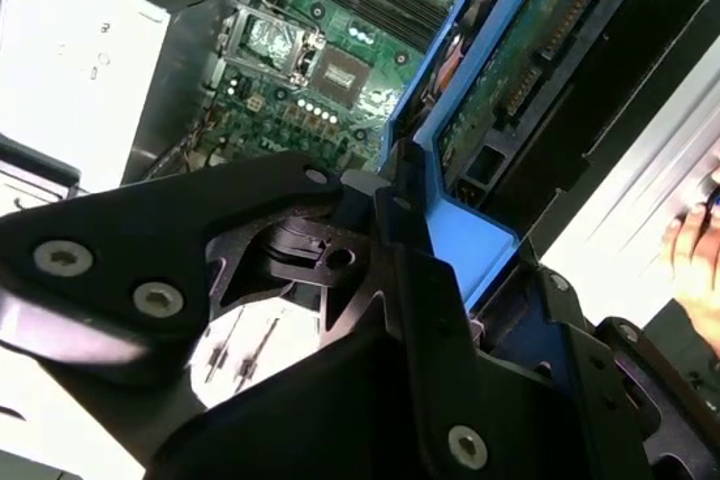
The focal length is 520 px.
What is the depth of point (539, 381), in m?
0.095
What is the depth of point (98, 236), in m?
0.071
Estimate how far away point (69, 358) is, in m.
0.064
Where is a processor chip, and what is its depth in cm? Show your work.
Position in the image: (341, 75)
Edge pixels: (317, 65), (362, 88)
Apparent size = √((362 - 317)² + (88 - 65)²) = 51 px
Physical size ≈ 4.1 cm
Depth = focal length · physical size / apparent size = 520 · 4.1 / 51 = 41.8 cm
